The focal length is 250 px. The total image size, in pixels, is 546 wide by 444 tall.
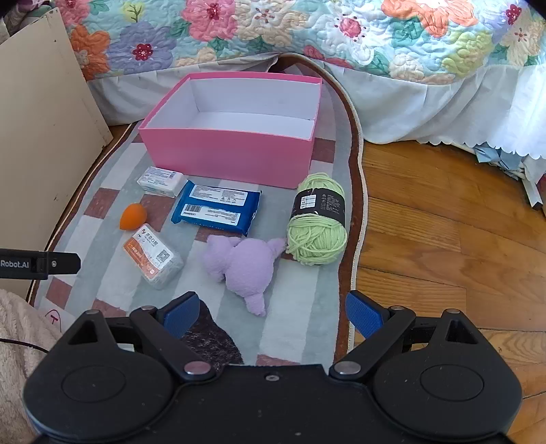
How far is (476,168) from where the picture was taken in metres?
0.47

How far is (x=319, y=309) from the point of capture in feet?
1.06

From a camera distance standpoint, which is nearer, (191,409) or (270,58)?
(191,409)

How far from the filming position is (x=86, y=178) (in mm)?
454

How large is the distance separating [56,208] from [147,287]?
303mm

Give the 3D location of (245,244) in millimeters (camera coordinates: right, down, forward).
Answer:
(-35, 10, 330)

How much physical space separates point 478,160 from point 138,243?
29.26 inches

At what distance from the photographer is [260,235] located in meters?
0.38

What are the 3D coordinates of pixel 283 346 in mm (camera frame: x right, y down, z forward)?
(14, 138, 300)

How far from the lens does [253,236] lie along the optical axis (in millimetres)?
377

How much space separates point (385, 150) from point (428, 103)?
0.475 ft

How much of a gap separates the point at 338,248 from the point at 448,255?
0.23 metres

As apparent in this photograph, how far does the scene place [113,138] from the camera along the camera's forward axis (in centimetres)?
52.0

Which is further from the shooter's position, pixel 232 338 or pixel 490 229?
pixel 490 229

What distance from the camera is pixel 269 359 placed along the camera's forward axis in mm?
292

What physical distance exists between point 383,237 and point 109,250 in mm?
453

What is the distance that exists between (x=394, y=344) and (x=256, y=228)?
0.33 meters

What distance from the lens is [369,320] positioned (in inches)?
3.85

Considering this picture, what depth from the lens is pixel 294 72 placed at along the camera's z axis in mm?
494

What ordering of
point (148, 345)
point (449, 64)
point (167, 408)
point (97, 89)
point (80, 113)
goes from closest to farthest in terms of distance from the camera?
point (167, 408) < point (148, 345) < point (449, 64) < point (80, 113) < point (97, 89)

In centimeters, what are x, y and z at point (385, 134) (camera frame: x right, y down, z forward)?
(23.5, -21.3, 46.4)

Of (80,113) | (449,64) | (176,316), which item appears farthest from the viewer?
(80,113)

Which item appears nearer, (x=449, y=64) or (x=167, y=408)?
(x=167, y=408)
